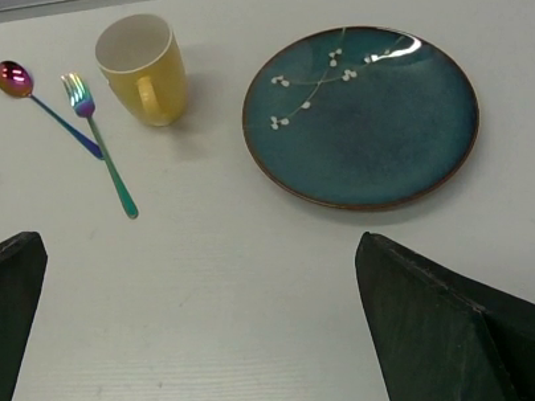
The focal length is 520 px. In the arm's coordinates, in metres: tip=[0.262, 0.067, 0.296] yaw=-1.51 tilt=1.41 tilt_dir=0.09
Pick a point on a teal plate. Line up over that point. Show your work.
Teal plate: pixel (360, 117)
Spot straight below the gripper: (285, 398)
Offset right in the image ≈ 0.095 m
Offset up in the image ≈ 0.250 m
Image right, in the arm's axes = (cos(yaw), sin(yaw)) = (cos(-1.51), sin(-1.51)) = (0.061, -0.998)
Image up, in the arm's axes = (-sin(yaw), cos(yaw)) = (0.998, 0.061)
Move = offset right × image right + offset up × image up = 0.095 × (0.061, -0.998) + 0.250 × (0.998, 0.061) = (0.255, -0.080) m
Goal = tip + move = (0.262, 0.067) + (0.255, -0.080) = (0.517, -0.013) m
Distance to move = √(0.255² + (-0.080)²) = 0.267 m
Lined up already (within 0.02 m)? 0.267 ≥ 0.02, so no
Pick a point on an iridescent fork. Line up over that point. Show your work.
Iridescent fork: pixel (98, 143)
Spot straight below the gripper: (285, 398)
Offset right in the image ≈ -0.180 m
Offset up in the image ≈ 0.264 m
Image right, in the arm's axes = (cos(yaw), sin(yaw)) = (cos(-1.51), sin(-1.51)) = (0.061, -0.998)
Image up, in the arm's axes = (-sin(yaw), cos(yaw)) = (0.998, 0.061)
Move = offset right × image right + offset up × image up = -0.180 × (0.061, -0.998) + 0.264 × (0.998, 0.061) = (0.252, 0.196) m
Goal = tip + move = (0.262, 0.067) + (0.252, 0.196) = (0.514, 0.263) m
Distance to move = √(0.252² + 0.196²) = 0.319 m
Lined up already (within 0.02 m)? 0.319 ≥ 0.02, so no
